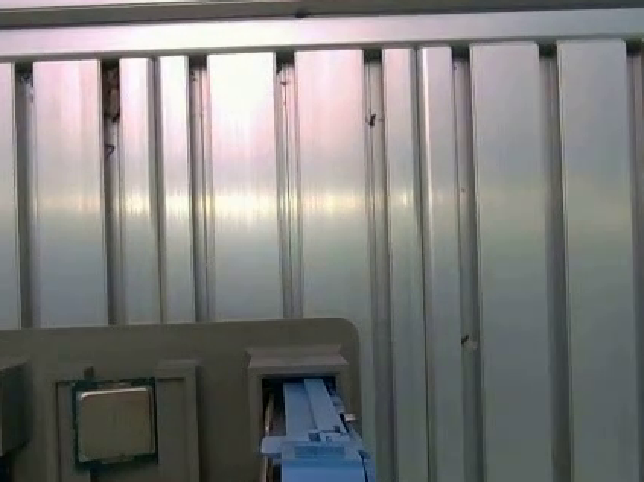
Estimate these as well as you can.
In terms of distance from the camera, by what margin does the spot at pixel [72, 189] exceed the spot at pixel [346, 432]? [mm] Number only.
111
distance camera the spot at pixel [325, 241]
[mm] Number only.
274
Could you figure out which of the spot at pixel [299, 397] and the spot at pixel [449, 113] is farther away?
spot at pixel [449, 113]
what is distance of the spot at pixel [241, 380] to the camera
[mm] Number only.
258
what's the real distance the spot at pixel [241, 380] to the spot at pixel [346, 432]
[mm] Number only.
109
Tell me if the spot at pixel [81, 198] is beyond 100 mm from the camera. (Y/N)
Y
